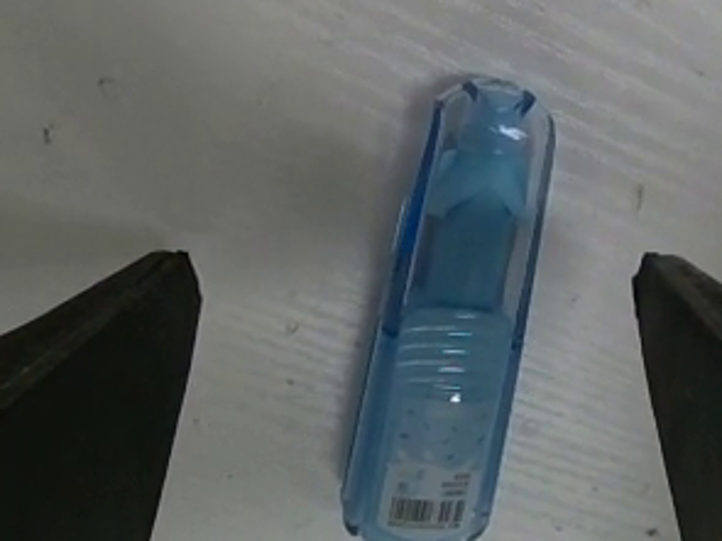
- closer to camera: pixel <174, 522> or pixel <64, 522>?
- The nearer one is pixel <64, 522>.
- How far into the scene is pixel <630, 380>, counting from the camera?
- It's about 7.0 inches away.
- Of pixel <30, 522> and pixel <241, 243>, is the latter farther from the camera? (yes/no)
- yes
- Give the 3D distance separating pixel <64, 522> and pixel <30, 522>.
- Just about 0.4 inches.
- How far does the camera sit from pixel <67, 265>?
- Pixel <67, 265> sits about 6.3 inches away.
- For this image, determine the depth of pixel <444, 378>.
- Depth: 6.2 inches.
